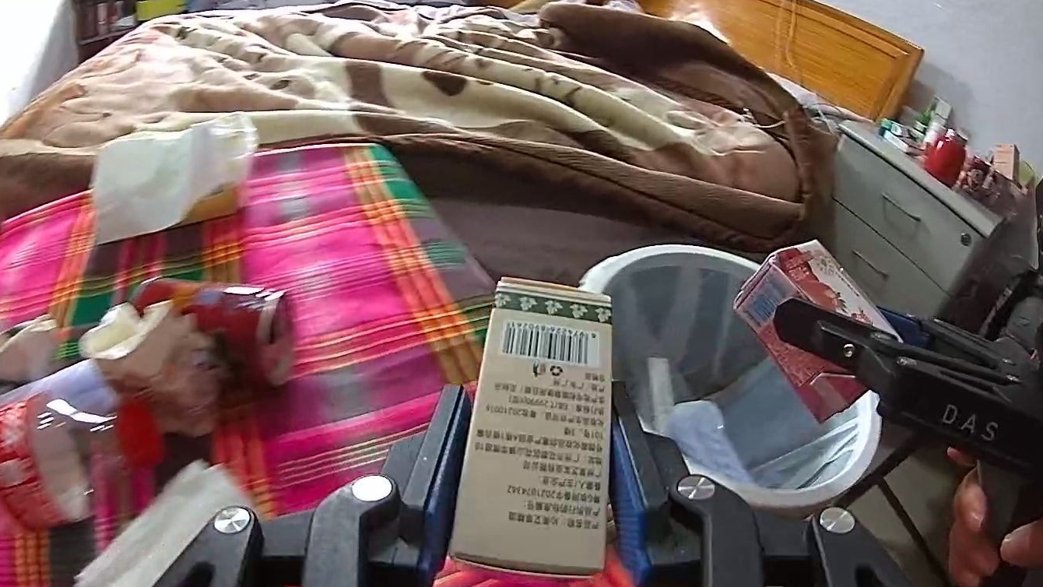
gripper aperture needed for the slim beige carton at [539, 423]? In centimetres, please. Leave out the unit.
2.9

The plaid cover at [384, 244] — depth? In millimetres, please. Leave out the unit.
328

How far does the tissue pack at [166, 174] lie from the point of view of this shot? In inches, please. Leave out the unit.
10.8

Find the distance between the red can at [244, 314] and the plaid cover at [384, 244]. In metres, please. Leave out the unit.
0.143

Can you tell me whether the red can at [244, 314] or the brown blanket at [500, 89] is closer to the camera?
red can

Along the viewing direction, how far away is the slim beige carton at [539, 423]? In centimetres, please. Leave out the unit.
9.7

